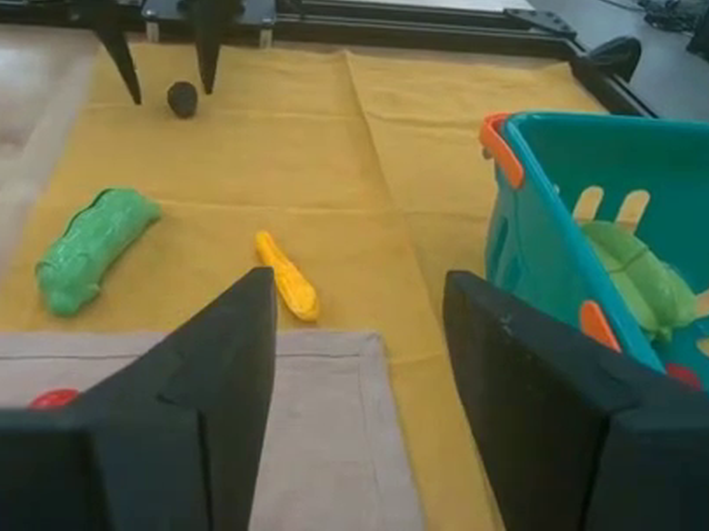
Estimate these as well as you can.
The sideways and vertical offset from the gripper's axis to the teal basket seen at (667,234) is 198 mm right and 69 mm down.
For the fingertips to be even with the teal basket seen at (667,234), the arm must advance 201 mm.
